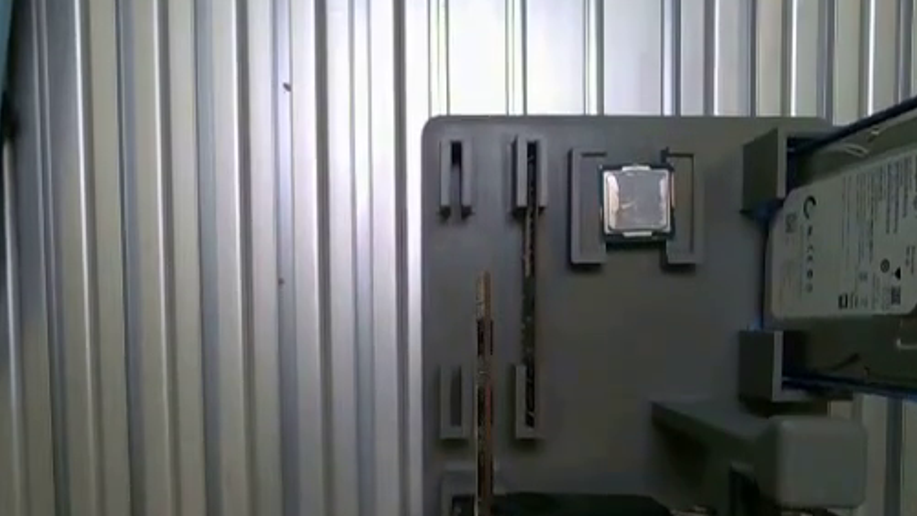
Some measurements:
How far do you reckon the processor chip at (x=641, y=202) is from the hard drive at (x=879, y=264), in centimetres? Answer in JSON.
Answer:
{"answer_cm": 11.1}
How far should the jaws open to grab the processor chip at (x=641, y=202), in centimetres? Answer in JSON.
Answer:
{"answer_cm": 3.3}
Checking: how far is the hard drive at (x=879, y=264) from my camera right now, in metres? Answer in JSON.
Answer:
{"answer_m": 0.271}
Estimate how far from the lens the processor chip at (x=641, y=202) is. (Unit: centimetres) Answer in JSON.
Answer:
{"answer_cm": 34.8}
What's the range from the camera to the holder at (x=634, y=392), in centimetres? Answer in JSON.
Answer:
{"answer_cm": 36.5}
